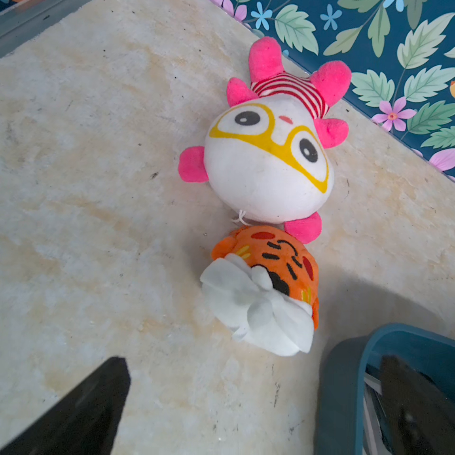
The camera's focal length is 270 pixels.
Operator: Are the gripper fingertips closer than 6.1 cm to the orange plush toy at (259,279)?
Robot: No.
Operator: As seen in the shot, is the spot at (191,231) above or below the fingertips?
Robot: Above.
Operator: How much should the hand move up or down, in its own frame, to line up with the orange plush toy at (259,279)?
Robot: Down by 3.0 cm.
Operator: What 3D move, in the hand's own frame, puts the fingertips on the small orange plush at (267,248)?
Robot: Right by 0.7 cm, down by 2.5 cm, forward by 11.4 cm.
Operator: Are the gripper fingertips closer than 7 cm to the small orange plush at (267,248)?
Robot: No.
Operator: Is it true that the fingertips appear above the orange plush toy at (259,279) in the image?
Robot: No.
